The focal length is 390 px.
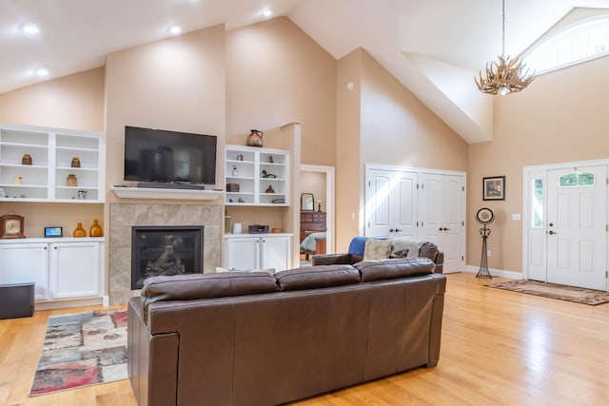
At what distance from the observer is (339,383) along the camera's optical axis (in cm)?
262

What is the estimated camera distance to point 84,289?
5.05m

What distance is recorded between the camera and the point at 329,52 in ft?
25.6

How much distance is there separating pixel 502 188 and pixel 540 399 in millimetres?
5846

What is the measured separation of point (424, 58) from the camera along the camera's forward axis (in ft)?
22.9

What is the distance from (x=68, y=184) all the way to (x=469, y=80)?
7.09 meters

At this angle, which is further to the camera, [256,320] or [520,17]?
[520,17]

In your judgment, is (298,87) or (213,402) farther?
(298,87)

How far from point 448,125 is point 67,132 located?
6.88 m

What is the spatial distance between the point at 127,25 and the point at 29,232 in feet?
9.73

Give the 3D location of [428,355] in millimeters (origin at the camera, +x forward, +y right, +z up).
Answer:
(3070, 977, -1197)

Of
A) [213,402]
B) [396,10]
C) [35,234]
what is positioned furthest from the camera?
[396,10]

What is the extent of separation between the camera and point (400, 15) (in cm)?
623

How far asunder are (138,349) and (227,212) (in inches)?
170

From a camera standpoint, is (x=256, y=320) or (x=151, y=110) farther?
(x=151, y=110)

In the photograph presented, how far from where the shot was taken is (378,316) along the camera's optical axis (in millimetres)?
2717

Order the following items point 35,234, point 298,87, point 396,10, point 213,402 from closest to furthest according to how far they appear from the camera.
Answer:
point 213,402 → point 35,234 → point 396,10 → point 298,87

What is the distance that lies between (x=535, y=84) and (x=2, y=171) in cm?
854

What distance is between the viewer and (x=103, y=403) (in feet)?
8.34

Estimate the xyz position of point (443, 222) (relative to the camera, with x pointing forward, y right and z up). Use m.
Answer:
(8.11, 2.90, -0.40)

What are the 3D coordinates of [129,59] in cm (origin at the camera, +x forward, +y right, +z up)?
(534, -239, 197)

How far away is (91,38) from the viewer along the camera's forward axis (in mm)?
4621

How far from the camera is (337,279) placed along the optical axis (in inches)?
103
